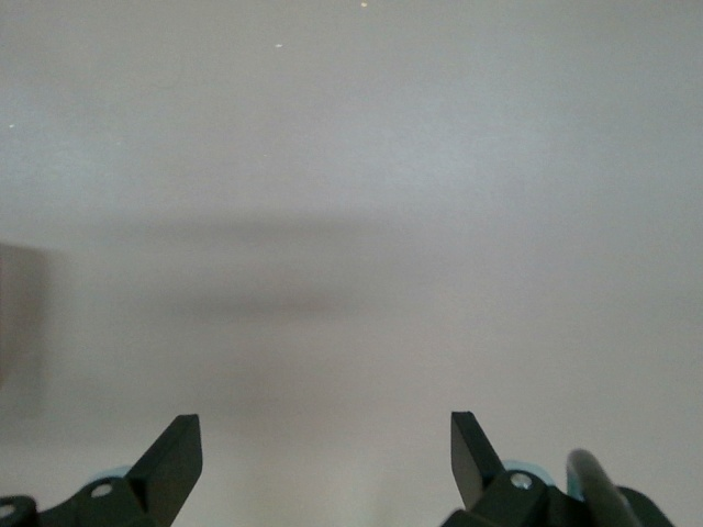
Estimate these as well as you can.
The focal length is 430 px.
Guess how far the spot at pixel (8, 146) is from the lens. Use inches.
21.5 in.
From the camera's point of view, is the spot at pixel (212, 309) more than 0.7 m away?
No.
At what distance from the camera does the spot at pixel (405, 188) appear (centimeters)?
54.4 cm.
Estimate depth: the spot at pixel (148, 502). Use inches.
4.5 in.
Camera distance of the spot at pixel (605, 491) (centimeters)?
9.9 cm.
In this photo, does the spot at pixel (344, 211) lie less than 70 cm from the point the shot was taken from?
Yes.
